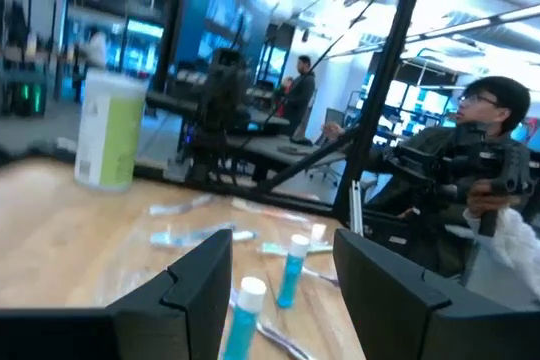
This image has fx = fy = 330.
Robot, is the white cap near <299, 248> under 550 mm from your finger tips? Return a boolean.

True

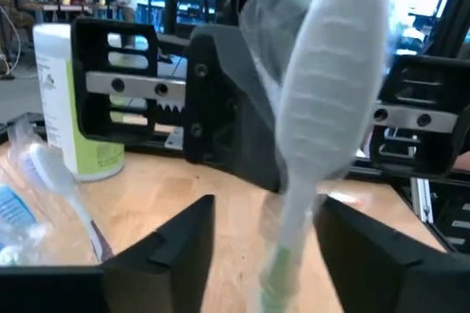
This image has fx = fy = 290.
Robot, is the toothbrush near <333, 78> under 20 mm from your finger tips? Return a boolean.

False

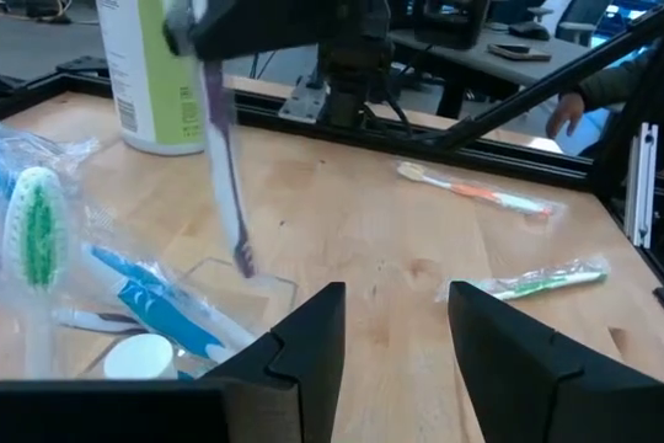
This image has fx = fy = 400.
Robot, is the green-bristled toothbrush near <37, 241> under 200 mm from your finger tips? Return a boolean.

True

